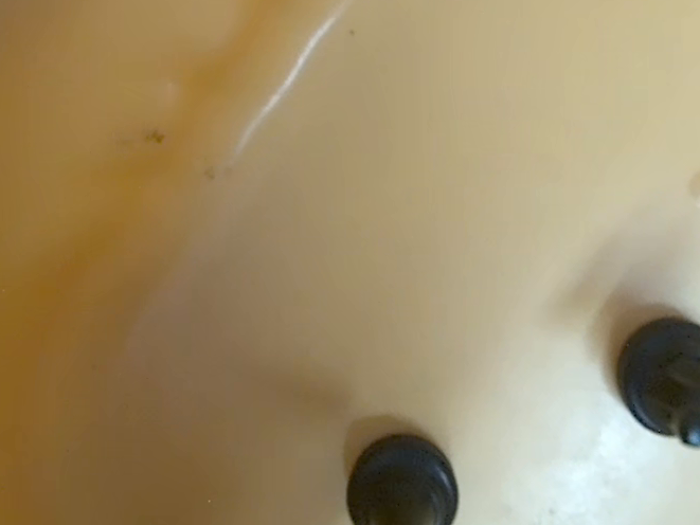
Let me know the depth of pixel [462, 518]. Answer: 12.3 cm
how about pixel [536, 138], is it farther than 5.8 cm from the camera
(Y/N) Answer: Y
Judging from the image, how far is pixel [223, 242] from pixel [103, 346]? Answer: 2.4 cm
